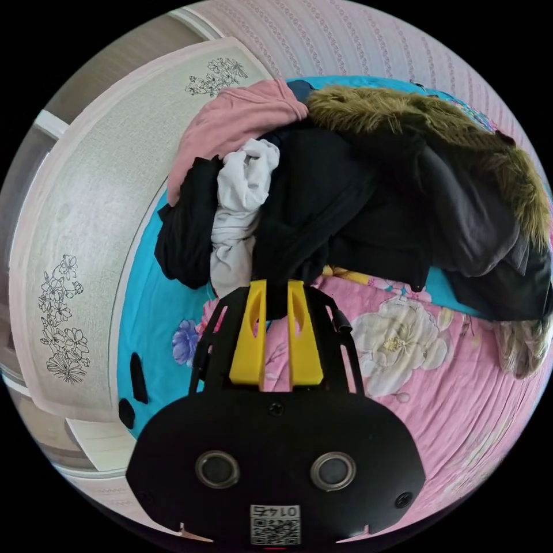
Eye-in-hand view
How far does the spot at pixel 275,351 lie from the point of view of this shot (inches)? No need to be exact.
About 8 inches.

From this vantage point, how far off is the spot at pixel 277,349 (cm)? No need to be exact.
About 19 centimetres.

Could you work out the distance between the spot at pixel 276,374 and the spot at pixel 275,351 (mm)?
About 31 millimetres.

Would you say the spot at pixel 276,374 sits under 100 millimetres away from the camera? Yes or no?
No.

